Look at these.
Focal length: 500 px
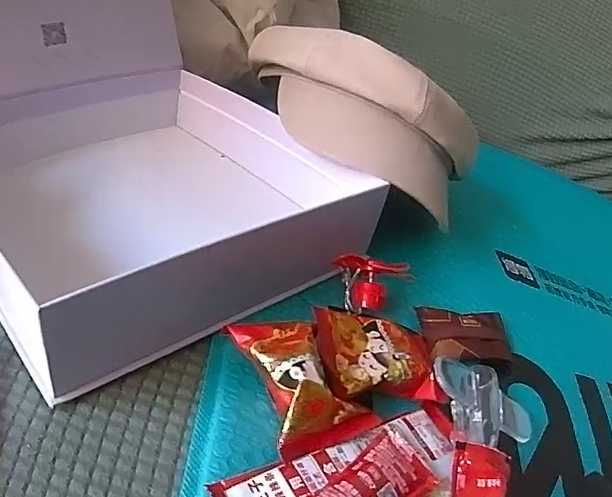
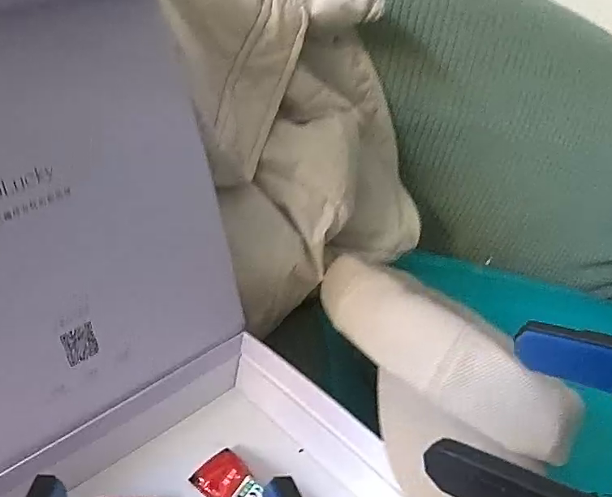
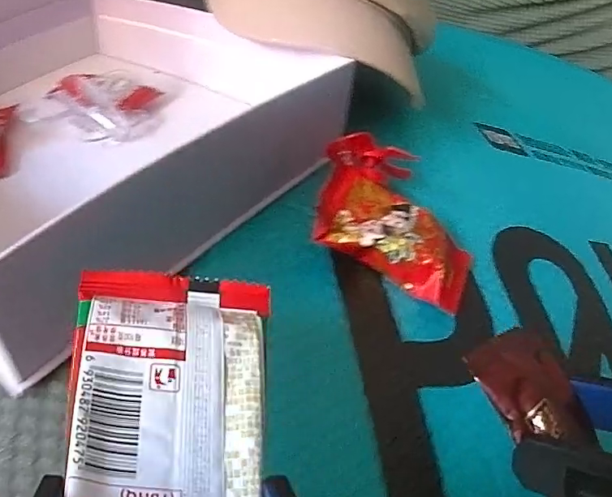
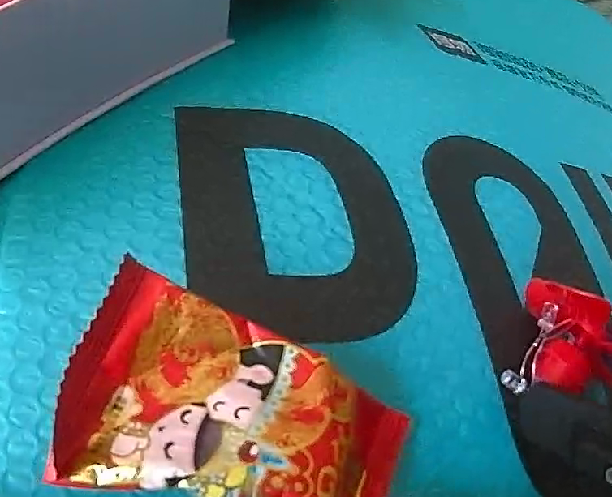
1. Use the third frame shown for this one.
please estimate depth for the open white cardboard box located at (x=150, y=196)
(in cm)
About 16.6 centimeters
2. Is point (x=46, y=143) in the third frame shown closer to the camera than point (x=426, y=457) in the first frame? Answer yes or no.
No
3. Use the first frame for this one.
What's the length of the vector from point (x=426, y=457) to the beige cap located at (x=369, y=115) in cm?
About 21.5 centimeters
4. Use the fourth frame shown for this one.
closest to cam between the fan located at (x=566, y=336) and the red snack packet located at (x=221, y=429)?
The red snack packet
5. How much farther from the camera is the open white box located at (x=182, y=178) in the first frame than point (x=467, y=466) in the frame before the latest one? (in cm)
18.9 centimeters
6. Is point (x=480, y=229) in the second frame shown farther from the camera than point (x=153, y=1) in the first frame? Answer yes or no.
Yes
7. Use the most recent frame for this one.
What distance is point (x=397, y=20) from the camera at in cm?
About 30.3 centimeters
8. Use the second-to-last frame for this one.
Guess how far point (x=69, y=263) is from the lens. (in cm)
About 14.4 centimeters
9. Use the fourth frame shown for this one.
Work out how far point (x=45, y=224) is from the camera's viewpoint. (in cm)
About 13.7 centimeters
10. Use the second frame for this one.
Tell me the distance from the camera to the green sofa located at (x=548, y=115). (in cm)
About 50.3 centimeters
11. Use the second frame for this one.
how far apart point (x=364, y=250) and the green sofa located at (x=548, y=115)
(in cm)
About 28.2 centimeters
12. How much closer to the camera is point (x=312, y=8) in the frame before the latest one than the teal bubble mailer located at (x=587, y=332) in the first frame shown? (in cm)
10.4 centimeters
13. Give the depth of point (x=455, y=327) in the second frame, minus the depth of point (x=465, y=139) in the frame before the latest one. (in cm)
-9.0 centimeters
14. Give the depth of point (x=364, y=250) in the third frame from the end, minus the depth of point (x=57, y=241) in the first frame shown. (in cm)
17.6 centimeters
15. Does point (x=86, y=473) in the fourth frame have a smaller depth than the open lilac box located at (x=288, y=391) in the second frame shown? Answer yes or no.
Yes
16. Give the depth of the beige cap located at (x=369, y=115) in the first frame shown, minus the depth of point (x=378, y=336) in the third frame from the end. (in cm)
4.6 centimeters
